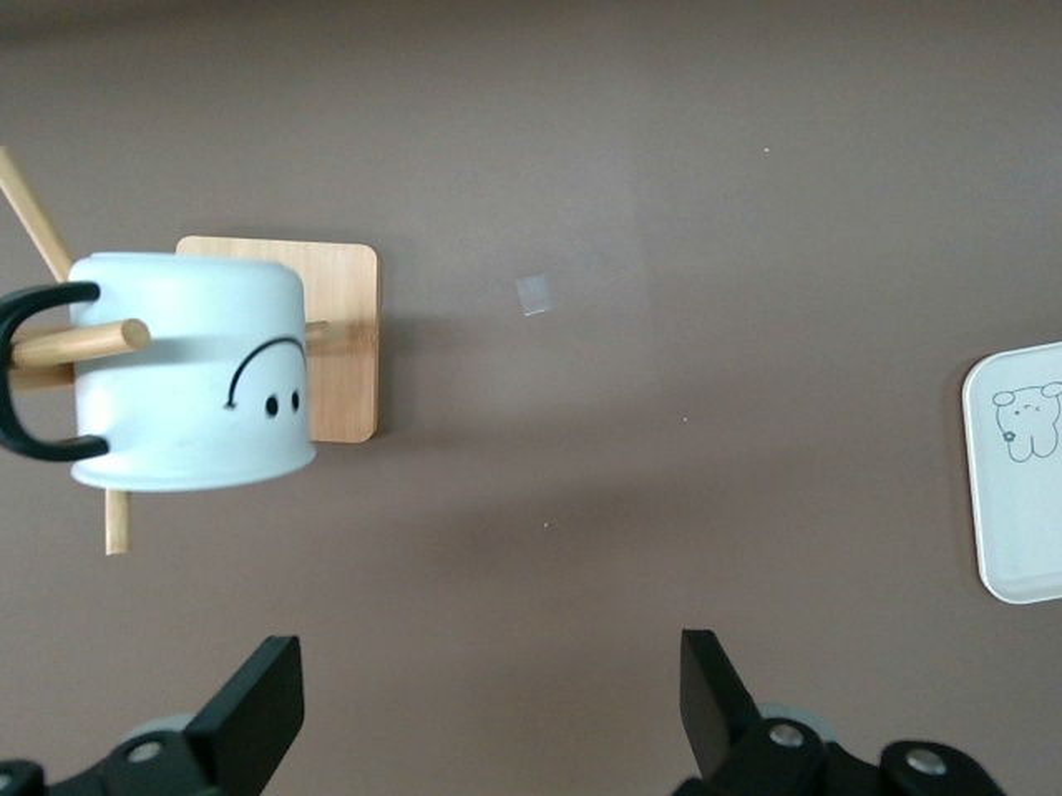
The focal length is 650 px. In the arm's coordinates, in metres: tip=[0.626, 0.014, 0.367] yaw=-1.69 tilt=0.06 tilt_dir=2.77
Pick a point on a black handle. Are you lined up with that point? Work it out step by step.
Black handle: at (27, 302)
Where the gripper would land: (530, 415)
Error right in the picture ≈ -0.154 m
Error up in the picture ≈ 0.091 m
Picture right, in the arm's axes = (cos(yaw), sin(yaw)) = (cos(-1.69), sin(-1.69)) = (-0.119, -0.993)
Picture up, in the arm's axes = (-sin(yaw), cos(yaw)) = (0.993, -0.119)
Move = error right × picture right + error up × picture up = -0.154 × (-0.119, -0.993) + 0.091 × (0.993, -0.119) = (0.109, 0.142) m
New position = tip + move = (0.626, 0.014) + (0.109, 0.142) = (0.735, 0.156) m
Distance to move = √(0.109² + 0.142²) = 0.179 m
Lined up (within 0.02 m)? 0.179 ≥ 0.02, so no
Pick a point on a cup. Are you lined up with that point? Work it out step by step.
Cup: at (201, 410)
Where the gripper would land: (530, 415)
Error right in the picture ≈ -0.109 m
Error up in the picture ≈ 0.052 m
Picture right, in the arm's axes = (cos(yaw), sin(yaw)) = (cos(-1.69), sin(-1.69)) = (-0.119, -0.993)
Picture up, in the arm's axes = (-sin(yaw), cos(yaw)) = (0.993, -0.119)
Move = error right × picture right + error up × picture up = -0.109 × (-0.119, -0.993) + 0.052 × (0.993, -0.119) = (0.065, 0.102) m
New position = tip + move = (0.626, 0.014) + (0.065, 0.102) = (0.691, 0.116) m
Distance to move = √(0.065² + 0.102²) = 0.121 m
Lined up (within 0.02 m)? 0.121 ≥ 0.02, so no
